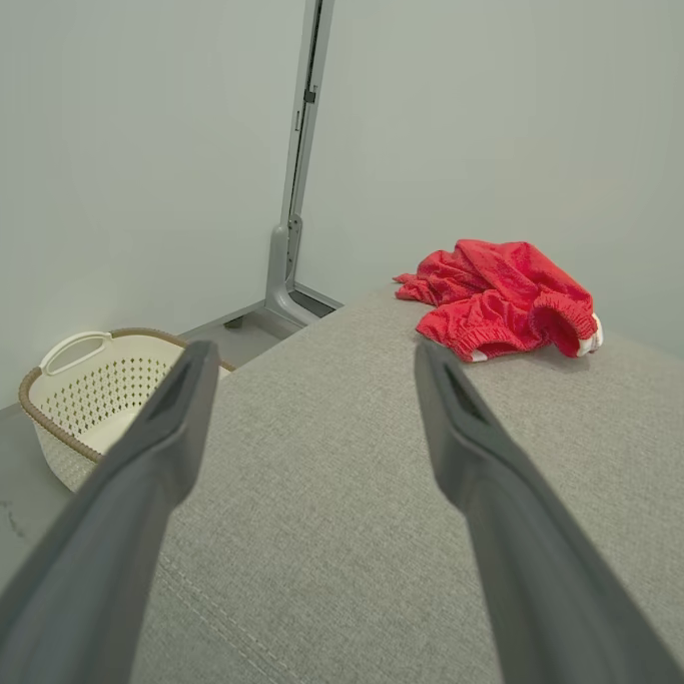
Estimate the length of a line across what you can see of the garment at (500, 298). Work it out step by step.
Physical span ~ 15.4 cm
Edge pixels: (425, 302), (590, 294)
Span in pixels = sqrt((590 - 425)**2 + (302 - 294)**2) = 165 px
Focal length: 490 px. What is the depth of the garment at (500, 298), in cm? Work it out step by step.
Distance from the camera = focal length * physical span / span in pixels = 490 * 15.4 / 165 = 45.7 cm
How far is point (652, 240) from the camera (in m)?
0.719
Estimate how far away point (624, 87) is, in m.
0.679
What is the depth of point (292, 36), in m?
0.821
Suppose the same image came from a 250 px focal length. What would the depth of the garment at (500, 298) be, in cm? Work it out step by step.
Distance from the camera = focal length * physical span / span in pixels = 250 * 15.4 / 165 = 23.3 cm
